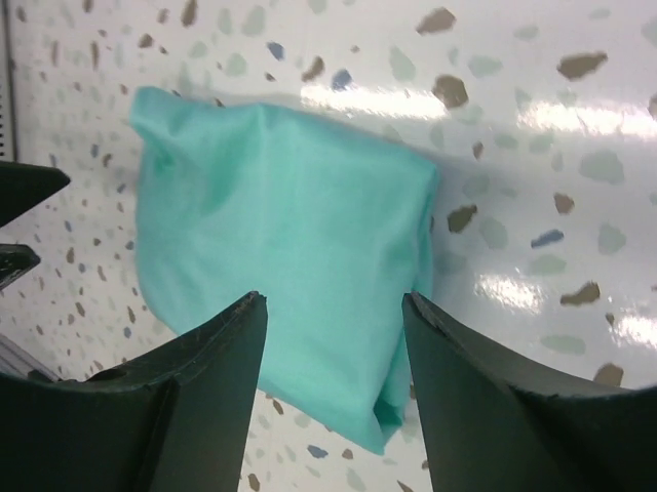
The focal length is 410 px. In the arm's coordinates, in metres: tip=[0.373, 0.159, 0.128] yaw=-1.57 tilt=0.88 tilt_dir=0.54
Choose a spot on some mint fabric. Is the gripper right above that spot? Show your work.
Mint fabric: at (285, 204)
Spot straight below the gripper: (402, 270)
Error right in the picture ≈ -0.084 m
Error up in the picture ≈ 0.031 m
Picture right, in the arm's axes = (cos(yaw), sin(yaw)) = (cos(-1.57), sin(-1.57)) = (0.001, -1.000)
Picture up, in the arm's axes = (-sin(yaw), cos(yaw)) = (1.000, 0.001)
Move = error right × picture right + error up × picture up = -0.084 × (0.001, -1.000) + 0.031 × (1.000, 0.001) = (0.031, 0.084) m
Goal = tip + move = (0.373, 0.159) + (0.031, 0.084) = (0.404, 0.243) m
Length of the move = √(0.031² + 0.084²) = 0.090 m
Lined up (within 0.02 m)? 0.090 ≥ 0.02, so no
